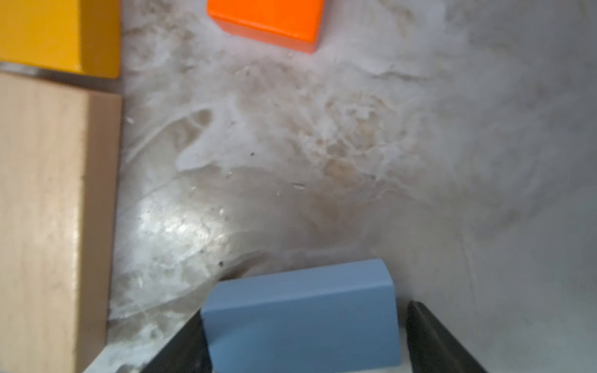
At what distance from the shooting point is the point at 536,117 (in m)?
0.08

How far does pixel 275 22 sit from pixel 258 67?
0.057 ft

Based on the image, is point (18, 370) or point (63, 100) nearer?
point (63, 100)

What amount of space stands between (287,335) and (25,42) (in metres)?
0.10

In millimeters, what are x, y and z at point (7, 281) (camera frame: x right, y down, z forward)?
(-89, 27, 88)

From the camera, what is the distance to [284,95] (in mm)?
82

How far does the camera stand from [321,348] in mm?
84

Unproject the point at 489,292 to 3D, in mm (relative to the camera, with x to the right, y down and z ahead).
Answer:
(70, 36, 94)

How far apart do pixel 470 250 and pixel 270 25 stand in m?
0.09

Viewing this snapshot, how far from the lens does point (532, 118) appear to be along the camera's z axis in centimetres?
7.9

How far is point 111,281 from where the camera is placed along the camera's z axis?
0.334ft

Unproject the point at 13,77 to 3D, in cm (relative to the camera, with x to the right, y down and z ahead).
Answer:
(-7.6, -2.7, 7.2)

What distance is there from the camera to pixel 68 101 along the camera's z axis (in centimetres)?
7.3

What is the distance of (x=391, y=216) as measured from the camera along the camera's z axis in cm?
8.9

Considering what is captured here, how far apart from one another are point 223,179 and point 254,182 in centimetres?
1.1

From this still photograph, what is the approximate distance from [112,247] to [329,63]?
9.6 cm

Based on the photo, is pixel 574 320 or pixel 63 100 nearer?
pixel 63 100

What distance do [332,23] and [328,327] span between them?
8.6 cm

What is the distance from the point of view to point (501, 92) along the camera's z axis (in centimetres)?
7.8

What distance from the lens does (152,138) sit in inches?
3.48
